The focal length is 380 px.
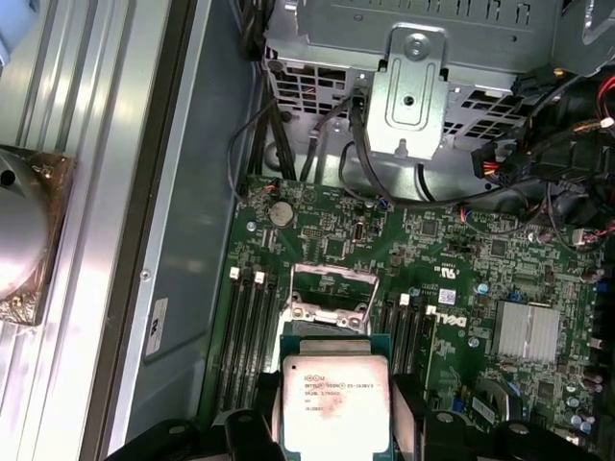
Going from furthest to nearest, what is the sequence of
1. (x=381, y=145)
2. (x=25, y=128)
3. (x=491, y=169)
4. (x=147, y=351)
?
(x=25, y=128) → (x=491, y=169) → (x=381, y=145) → (x=147, y=351)

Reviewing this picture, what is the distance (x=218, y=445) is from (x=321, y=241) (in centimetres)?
22.5

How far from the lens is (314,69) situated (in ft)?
0.840

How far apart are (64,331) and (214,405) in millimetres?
161

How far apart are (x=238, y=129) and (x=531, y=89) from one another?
0.670 ft

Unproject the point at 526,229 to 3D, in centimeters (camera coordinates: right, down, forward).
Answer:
(18.0, -0.6, 31.0)

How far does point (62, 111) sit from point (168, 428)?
0.373 metres

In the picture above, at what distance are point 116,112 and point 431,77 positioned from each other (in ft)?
0.947

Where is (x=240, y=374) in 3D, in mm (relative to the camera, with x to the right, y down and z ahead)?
(-55, 113, 310)

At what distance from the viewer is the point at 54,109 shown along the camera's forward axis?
365 mm

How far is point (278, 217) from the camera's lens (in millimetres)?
314

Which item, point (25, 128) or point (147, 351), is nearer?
point (147, 351)

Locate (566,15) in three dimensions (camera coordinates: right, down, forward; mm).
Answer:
(158, -135, 230)

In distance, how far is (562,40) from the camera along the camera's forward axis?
22.9 cm

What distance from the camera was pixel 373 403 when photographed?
145mm

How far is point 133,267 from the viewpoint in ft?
0.560

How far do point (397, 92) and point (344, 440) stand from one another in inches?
7.85

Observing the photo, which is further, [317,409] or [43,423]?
[43,423]

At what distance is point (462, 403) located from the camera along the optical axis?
0.954 ft

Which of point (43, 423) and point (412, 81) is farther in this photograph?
point (43, 423)

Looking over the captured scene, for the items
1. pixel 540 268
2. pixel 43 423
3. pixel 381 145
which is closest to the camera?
pixel 381 145

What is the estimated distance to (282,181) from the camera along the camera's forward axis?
323 mm

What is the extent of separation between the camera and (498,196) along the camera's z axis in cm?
32.6
